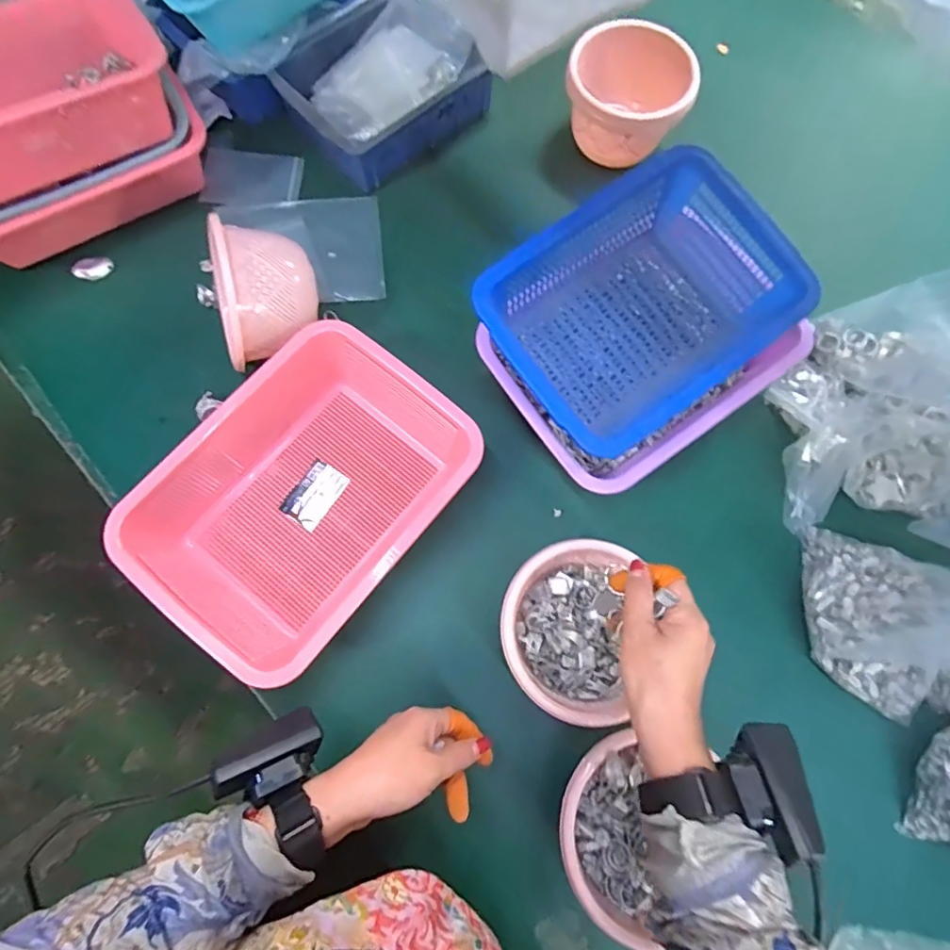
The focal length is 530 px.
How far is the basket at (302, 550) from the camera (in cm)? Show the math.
Edges: (402, 363), (176, 627)
Physical size ~ 34.3 cm
Size in pixels = sqrt((402 - 176)**2 + (627 - 363)**2) = 348 px
Depth = focal length * physical size / size in pixels = 530 * 34.3 / 348 = 52.2 cm
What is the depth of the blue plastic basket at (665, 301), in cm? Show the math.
Edges: (527, 389), (765, 213)
Physical size ~ 27.5 cm
Size in pixels = sqrt((765 - 527)**2 + (389 - 213)**2) = 296 px
Depth = focal length * physical size / size in pixels = 530 * 27.5 / 296 = 49.2 cm
